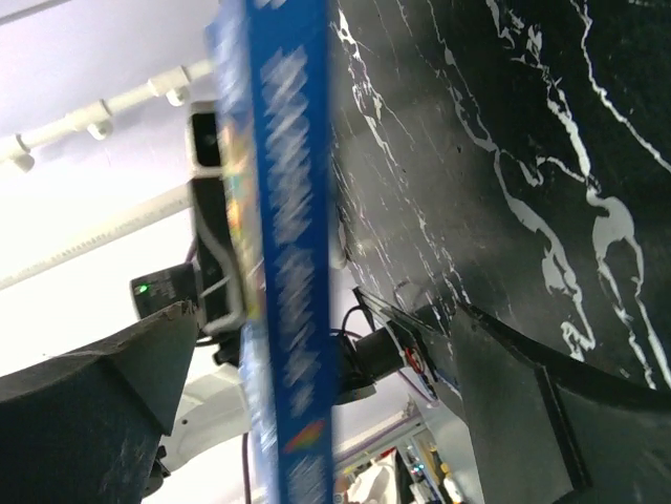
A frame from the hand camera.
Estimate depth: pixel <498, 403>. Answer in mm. 103 millimetres
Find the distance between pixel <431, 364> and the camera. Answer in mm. 539 millimetres
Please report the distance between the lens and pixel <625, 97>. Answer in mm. 111 millimetres
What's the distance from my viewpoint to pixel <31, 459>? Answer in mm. 70 millimetres
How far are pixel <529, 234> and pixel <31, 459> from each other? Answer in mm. 177 millimetres
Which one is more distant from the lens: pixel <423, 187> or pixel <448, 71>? pixel <423, 187>
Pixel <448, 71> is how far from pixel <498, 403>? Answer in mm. 139 millimetres
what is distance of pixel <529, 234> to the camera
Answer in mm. 186 millimetres
